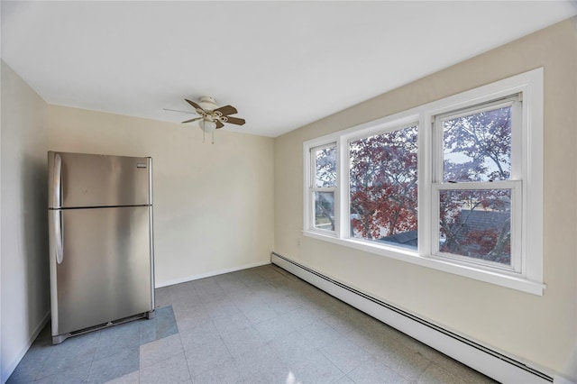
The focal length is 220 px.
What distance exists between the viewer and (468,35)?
1472 mm

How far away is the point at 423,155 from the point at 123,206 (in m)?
3.04

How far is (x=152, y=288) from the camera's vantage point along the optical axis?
96.0 inches

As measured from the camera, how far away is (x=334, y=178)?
3.14 meters

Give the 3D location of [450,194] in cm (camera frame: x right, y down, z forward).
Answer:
(143, 2, 193)

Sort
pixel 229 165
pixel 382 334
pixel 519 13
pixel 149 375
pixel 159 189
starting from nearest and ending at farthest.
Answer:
1. pixel 519 13
2. pixel 149 375
3. pixel 382 334
4. pixel 159 189
5. pixel 229 165

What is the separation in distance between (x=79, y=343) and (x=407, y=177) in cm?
354

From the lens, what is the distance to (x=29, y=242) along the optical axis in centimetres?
201

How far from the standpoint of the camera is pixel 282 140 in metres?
4.04

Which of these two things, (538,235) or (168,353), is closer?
(538,235)

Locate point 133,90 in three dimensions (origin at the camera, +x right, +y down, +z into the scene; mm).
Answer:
(-1595, -1046, 2264)

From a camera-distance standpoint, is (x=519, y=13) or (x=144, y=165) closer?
(x=519, y=13)

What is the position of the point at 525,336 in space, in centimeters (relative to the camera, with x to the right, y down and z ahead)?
(159, 97, 147)

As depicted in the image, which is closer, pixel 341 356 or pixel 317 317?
pixel 341 356

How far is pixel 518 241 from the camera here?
5.08 feet

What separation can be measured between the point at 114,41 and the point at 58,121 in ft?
6.19

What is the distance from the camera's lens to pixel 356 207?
283 centimetres

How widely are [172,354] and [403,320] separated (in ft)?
6.99

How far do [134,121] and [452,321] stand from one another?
4.20m

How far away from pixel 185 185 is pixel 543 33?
391 cm

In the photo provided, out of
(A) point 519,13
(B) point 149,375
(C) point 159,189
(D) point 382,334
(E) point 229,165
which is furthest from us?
(E) point 229,165

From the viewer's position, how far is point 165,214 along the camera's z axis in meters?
3.24

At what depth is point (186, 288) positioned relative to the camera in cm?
315
